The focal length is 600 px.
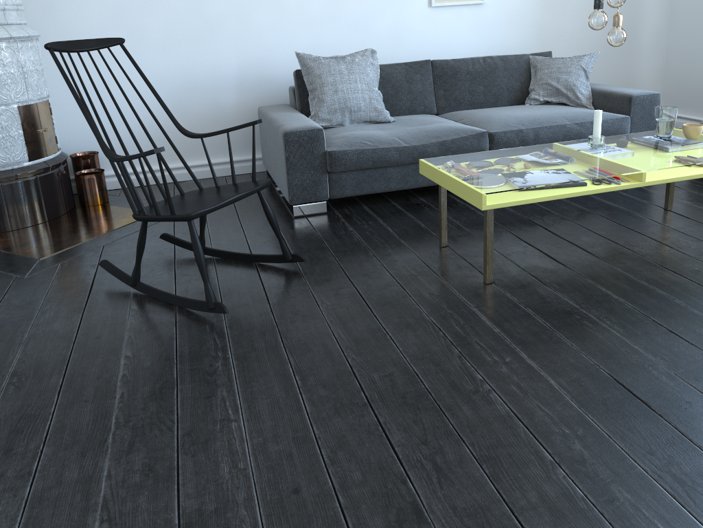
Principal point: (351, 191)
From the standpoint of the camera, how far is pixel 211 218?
132 inches

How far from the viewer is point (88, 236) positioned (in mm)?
3179

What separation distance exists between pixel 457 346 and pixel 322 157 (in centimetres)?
153

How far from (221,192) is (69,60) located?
2003 mm

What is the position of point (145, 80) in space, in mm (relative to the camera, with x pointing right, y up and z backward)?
(-906, 489, -2665)

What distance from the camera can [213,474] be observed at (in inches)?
57.4

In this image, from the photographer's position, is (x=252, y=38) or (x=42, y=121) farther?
(x=252, y=38)

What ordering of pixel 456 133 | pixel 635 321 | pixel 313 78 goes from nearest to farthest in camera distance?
pixel 635 321, pixel 456 133, pixel 313 78

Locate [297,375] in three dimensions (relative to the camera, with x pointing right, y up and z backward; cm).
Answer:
(-16, -56, -184)

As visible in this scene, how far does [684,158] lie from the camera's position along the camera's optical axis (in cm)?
912

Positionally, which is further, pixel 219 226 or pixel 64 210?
pixel 64 210

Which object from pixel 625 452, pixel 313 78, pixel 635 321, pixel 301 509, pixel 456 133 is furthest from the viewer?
pixel 313 78

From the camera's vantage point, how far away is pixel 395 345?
1.99 meters

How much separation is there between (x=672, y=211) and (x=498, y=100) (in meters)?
1.49

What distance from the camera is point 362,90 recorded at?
12.1ft

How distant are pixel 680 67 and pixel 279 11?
10.7ft

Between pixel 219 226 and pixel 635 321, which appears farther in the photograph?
pixel 219 226

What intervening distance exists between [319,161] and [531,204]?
117cm

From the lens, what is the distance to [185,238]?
3066 mm

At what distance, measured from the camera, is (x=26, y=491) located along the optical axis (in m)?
1.44

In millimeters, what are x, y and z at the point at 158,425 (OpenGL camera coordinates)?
(-526, -637, -1651)

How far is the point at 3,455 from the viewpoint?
156cm

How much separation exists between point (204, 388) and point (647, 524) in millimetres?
1190
